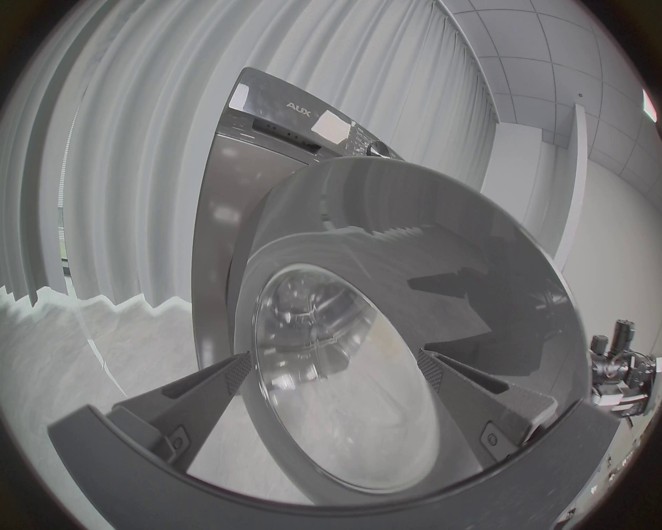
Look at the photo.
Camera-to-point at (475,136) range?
123.9cm
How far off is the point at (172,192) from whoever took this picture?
54.5cm
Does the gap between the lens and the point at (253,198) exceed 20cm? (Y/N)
Y
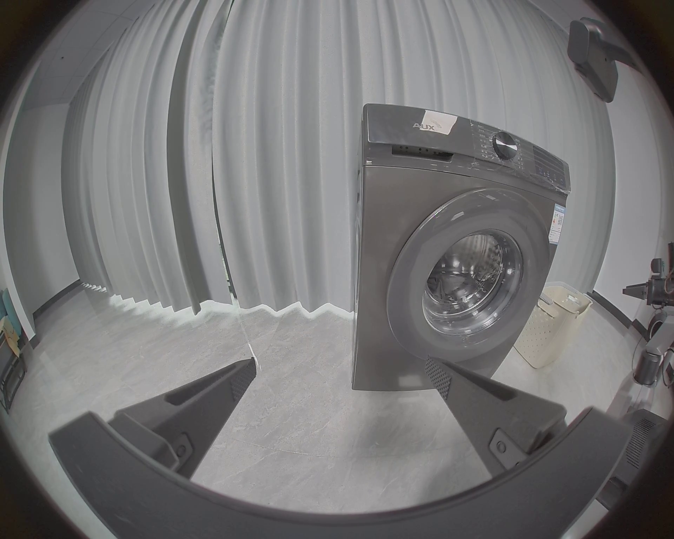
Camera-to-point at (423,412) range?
50.4cm
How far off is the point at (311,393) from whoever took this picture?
60.3cm
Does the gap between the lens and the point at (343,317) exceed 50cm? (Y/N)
Y
